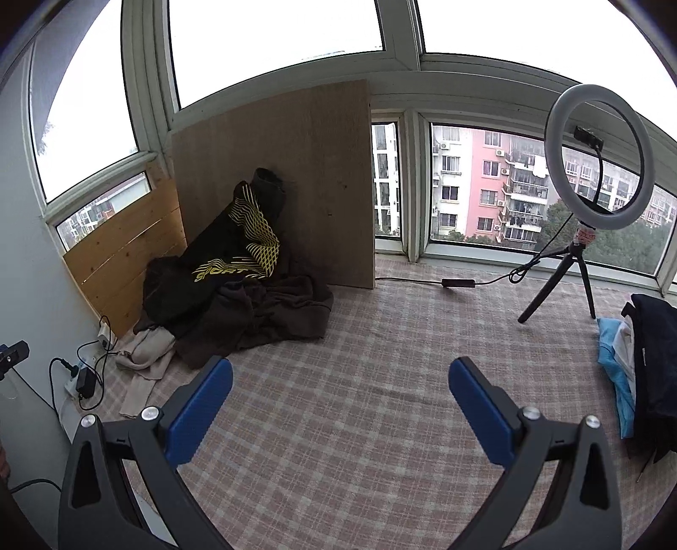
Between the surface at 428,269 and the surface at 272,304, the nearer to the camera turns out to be the surface at 272,304.
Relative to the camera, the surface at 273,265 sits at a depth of 45.4 cm.
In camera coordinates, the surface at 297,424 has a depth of 30.0 cm.
